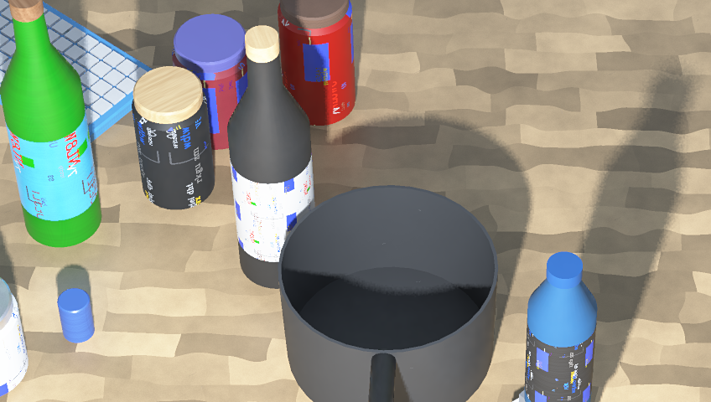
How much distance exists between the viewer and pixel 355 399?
2.243m

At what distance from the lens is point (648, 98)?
2.540 meters

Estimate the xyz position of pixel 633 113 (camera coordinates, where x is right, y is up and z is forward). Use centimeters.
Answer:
(28.3, 8.9, 252.7)

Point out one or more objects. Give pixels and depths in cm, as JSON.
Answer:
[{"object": "bottle", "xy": [49, 135], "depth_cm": 230.9}]

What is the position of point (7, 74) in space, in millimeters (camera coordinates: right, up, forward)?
(-323, 118, 2294)

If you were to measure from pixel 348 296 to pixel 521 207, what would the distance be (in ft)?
0.673

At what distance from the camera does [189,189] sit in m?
2.430

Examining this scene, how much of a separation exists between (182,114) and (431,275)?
28.5cm

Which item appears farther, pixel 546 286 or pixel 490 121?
pixel 490 121

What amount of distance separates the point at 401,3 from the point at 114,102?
1.096 feet

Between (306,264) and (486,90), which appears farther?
(486,90)

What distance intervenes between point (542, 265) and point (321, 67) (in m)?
0.297

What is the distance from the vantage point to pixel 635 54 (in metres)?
2.584

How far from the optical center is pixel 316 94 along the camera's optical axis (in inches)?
97.83

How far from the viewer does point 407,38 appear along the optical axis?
2.609 meters

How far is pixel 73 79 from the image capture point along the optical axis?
7.550 feet

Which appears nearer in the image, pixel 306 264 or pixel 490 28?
pixel 306 264

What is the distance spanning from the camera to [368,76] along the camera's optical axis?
257.3 cm
